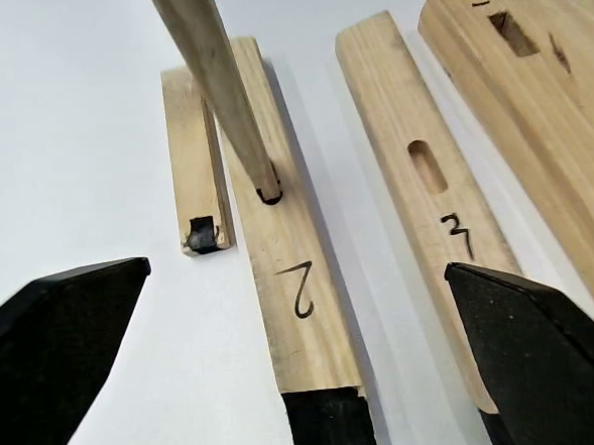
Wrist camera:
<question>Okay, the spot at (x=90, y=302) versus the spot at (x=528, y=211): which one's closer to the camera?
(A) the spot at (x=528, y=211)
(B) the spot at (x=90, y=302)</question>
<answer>B</answer>
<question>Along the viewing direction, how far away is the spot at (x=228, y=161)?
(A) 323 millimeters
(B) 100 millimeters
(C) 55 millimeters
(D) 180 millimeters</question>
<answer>D</answer>
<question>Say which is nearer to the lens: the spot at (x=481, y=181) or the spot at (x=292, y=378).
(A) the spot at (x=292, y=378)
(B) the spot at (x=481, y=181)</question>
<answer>A</answer>
